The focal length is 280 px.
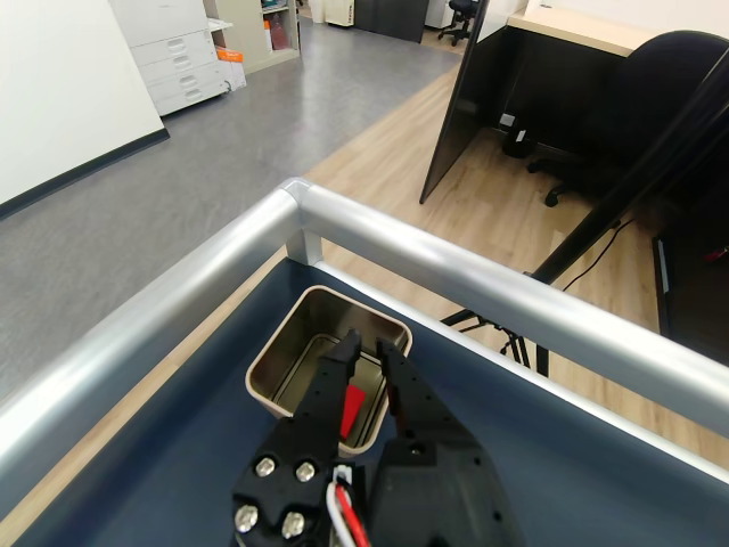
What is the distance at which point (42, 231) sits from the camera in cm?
136.4

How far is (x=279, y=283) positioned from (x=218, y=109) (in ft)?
8.559

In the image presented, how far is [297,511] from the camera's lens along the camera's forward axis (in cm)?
7.1

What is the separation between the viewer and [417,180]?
5.888ft

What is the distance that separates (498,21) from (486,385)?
152.8 centimetres

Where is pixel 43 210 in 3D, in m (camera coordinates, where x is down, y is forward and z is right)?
(-0.338, 1.462, -1.669)

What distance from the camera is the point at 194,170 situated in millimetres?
1739

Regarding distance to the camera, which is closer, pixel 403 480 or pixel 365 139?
pixel 403 480

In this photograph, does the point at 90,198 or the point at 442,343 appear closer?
the point at 442,343

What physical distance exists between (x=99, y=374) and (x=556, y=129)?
2.444 metres

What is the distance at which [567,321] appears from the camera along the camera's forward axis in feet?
0.572

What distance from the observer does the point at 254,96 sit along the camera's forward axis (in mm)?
2481

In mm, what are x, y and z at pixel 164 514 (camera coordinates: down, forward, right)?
(157, 180, -126)

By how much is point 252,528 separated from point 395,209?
1.622 m

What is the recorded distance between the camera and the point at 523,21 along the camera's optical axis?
1.275 meters

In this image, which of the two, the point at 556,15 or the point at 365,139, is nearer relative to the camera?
the point at 556,15

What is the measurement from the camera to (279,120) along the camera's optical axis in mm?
2212
